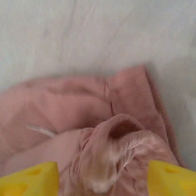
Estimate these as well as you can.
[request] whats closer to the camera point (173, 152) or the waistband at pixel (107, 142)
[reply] Closer: the waistband at pixel (107, 142)
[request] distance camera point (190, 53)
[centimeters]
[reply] The depth is 15.3 centimeters.
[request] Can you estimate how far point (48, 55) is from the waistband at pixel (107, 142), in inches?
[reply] Best guess: 5.3 inches.
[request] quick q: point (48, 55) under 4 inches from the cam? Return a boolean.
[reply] false
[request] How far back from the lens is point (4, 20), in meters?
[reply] Somewhere near 0.247 meters.
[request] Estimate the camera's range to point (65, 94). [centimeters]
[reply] About 21.1 centimeters.
